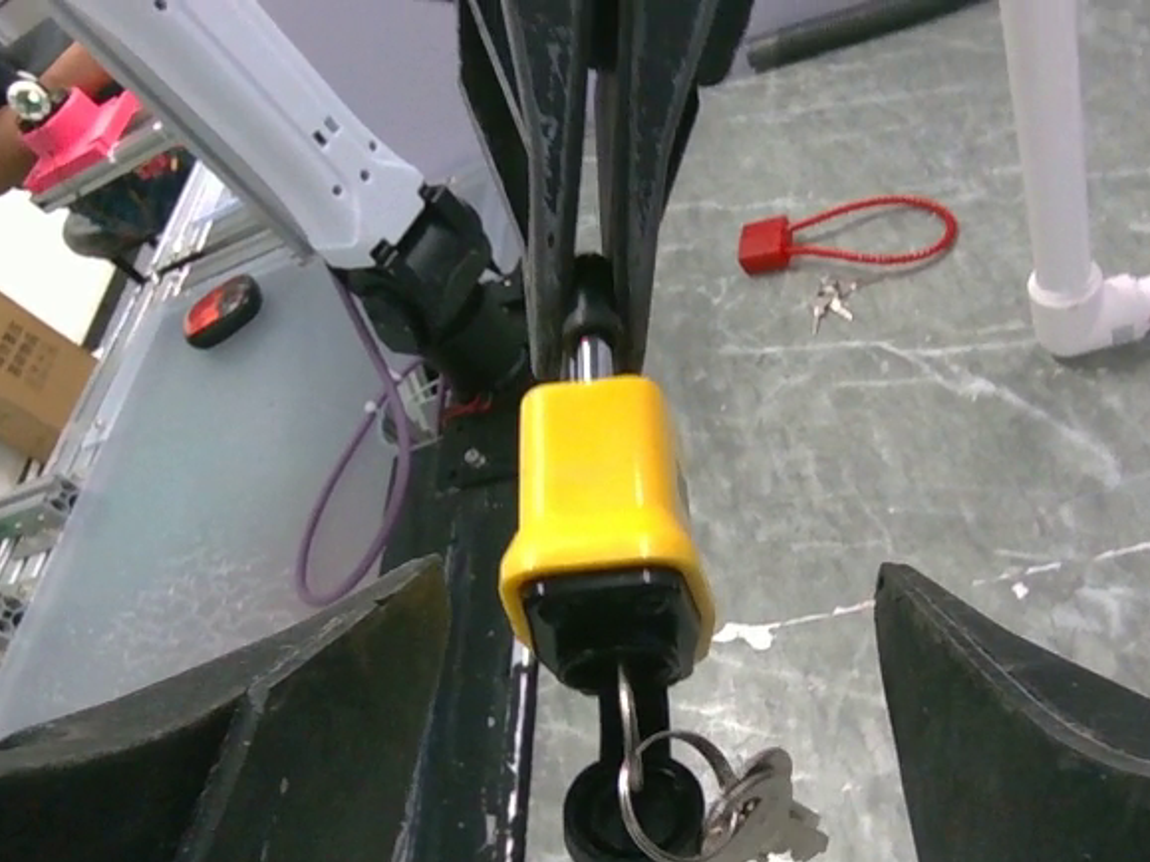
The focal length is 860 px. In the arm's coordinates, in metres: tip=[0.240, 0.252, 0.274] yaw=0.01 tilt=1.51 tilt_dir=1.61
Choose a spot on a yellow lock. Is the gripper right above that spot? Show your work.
Yellow lock: pixel (602, 495)
Going straight down, the gripper lands at: (657, 580)
Error right in the image ≈ 0.005 m (measured parallel to the ground, though from here the point appears left of the landing spot)
Error up in the image ≈ -0.003 m
Image right, in the arm's axes = (cos(yaw), sin(yaw)) = (cos(0.01), sin(0.01)) = (1.000, 0.010)
Image up, in the arm's axes = (-sin(yaw), cos(yaw)) = (-0.010, 1.000)
Move = error right × image right + error up × image up = 0.005 × (1.000, 0.010) + (-0.003) × (-0.010, 1.000) = (0.005, -0.003) m
Target = tip + move = (0.240, 0.252) + (0.005, -0.003) = (0.245, 0.249) m
Length of the move = √(0.005² + (-0.003)²) = 0.006 m
Lined up (within 0.02 m)? 0.006 < 0.02, so yes
